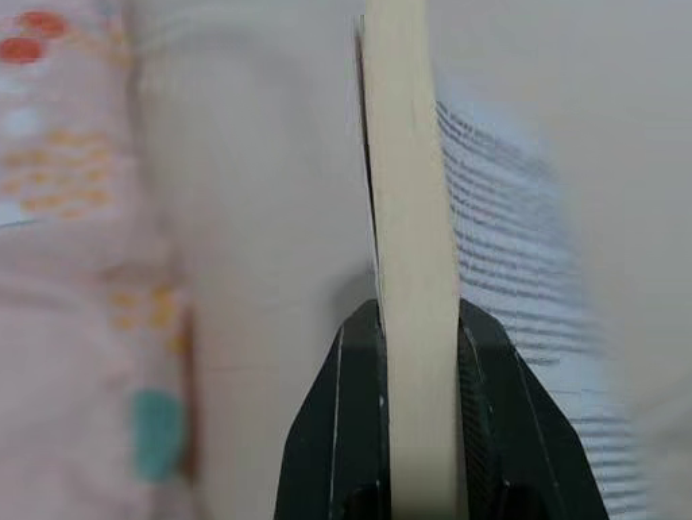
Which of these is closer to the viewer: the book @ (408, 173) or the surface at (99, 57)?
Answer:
the book @ (408, 173)
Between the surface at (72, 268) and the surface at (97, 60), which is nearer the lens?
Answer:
the surface at (72, 268)
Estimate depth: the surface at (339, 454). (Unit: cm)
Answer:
approx. 7.0 cm
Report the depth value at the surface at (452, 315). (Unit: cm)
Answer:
approx. 8.9 cm
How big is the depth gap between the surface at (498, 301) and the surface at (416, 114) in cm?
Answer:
approx. 2.3 cm
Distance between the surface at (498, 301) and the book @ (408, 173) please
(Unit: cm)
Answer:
approx. 4.6 cm
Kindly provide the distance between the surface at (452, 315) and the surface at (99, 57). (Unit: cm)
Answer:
approx. 39.6 cm
